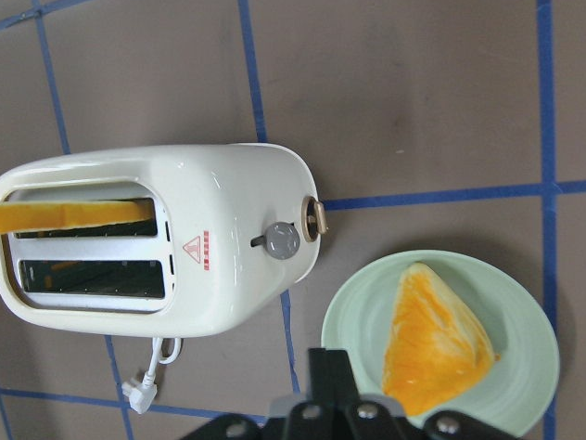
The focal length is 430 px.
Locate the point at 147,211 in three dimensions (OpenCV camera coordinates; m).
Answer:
(-0.100, -0.006, 0.298)

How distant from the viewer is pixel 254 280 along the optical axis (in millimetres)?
273

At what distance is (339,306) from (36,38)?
43.9 cm

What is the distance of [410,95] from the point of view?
360 millimetres

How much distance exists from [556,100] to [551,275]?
0.139 metres

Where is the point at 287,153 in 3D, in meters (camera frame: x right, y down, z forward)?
(-0.004, -0.058, 0.377)

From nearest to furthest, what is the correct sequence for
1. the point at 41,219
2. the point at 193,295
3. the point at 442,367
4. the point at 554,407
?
the point at 41,219, the point at 193,295, the point at 442,367, the point at 554,407

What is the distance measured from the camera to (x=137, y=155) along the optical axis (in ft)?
0.900

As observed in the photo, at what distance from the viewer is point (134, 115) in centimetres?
45.6

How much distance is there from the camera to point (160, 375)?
0.524 m

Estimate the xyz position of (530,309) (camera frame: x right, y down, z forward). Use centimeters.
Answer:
(19.2, 7.2, 34.6)

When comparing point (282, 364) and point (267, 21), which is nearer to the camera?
point (267, 21)

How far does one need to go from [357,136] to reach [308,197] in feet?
0.242

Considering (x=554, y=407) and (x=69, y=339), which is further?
(x=69, y=339)

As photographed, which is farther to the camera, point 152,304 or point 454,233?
point 454,233

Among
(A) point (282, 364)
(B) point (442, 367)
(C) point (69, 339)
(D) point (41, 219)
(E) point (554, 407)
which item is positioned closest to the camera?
(D) point (41, 219)

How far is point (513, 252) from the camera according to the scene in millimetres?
360

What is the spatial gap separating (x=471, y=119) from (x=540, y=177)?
0.071 metres

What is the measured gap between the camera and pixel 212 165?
0.263m

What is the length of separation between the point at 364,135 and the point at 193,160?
17.5 cm

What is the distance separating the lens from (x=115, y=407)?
566 mm

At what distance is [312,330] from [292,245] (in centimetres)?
19.8

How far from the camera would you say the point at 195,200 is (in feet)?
0.855
